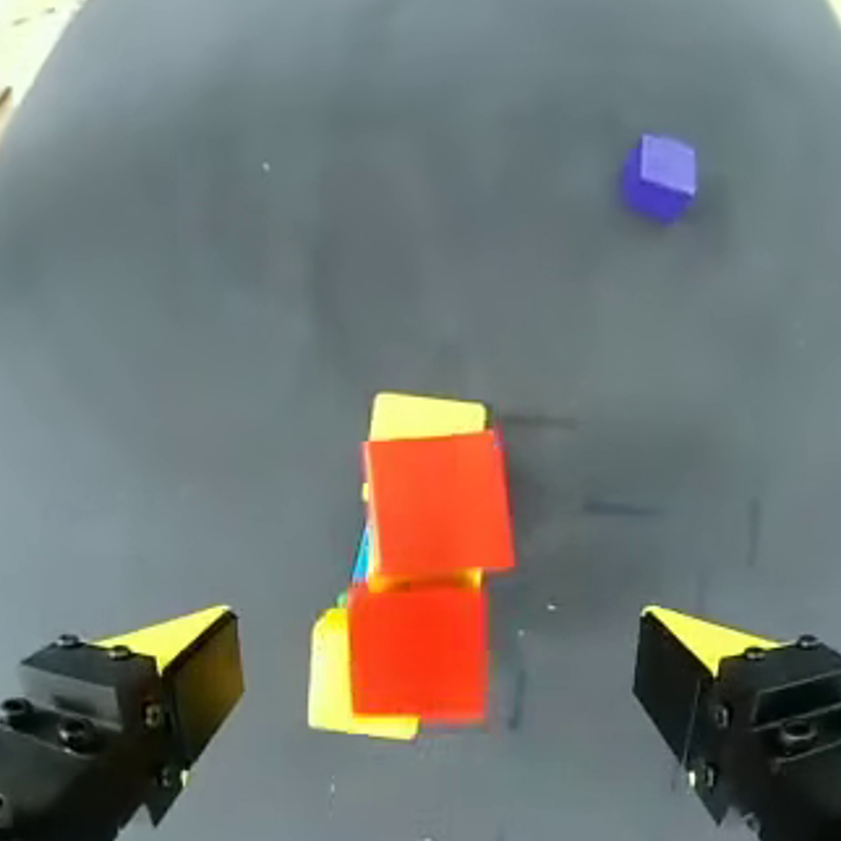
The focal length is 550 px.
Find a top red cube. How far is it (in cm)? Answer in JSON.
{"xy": [437, 487], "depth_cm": 11.7}
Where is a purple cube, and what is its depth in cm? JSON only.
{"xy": [659, 178], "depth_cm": 23.6}
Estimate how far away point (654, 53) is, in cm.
29.0
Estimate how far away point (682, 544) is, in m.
0.236
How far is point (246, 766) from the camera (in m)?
0.205
